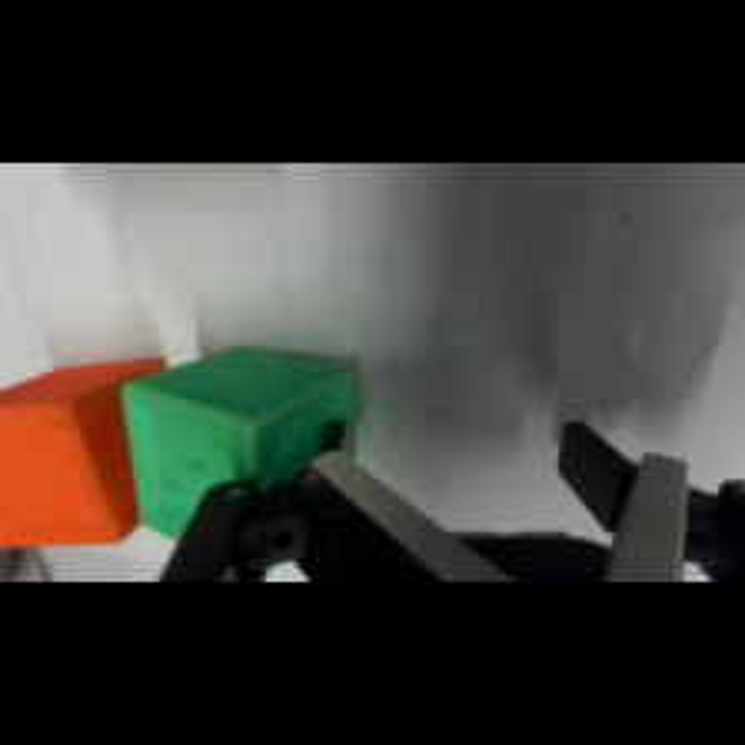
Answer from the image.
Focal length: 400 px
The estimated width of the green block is 7.3 centimetres.
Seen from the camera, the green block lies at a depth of 10.9 centimetres.
